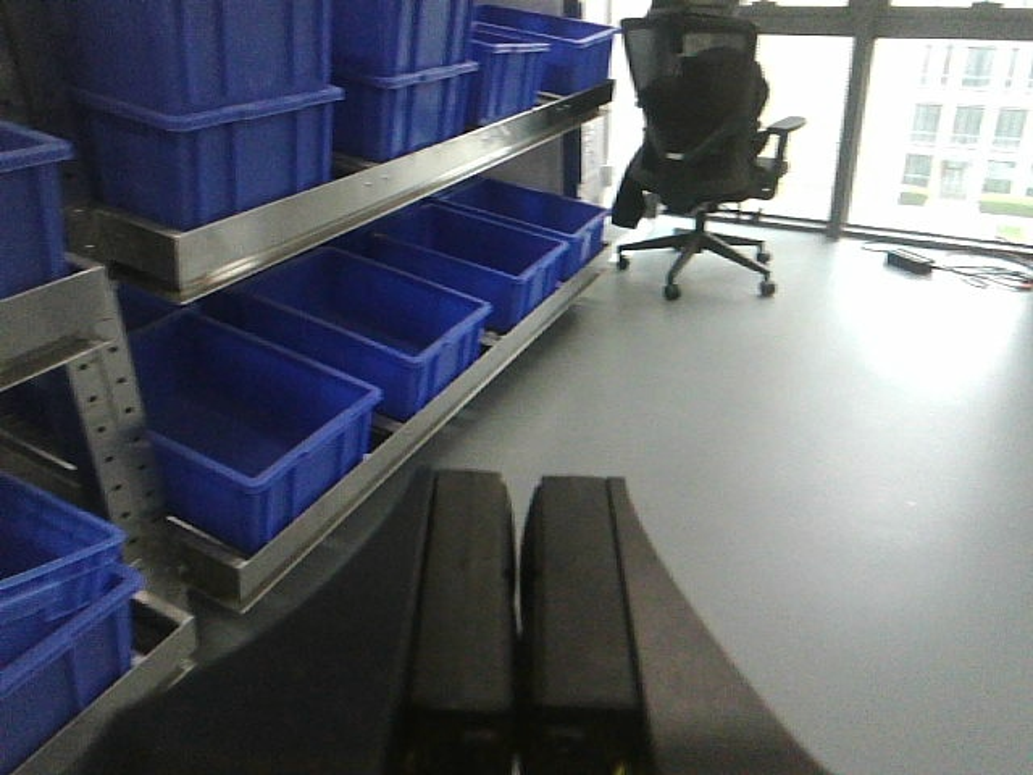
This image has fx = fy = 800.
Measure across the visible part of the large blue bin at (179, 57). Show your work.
Real size ≈ 36.9 cm
Endpoints: (70, 57), (328, 57)
Size in pixels = 328 − 70 = 258 px
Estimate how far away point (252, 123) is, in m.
1.166
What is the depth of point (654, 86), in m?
2.834
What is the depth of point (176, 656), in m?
1.268
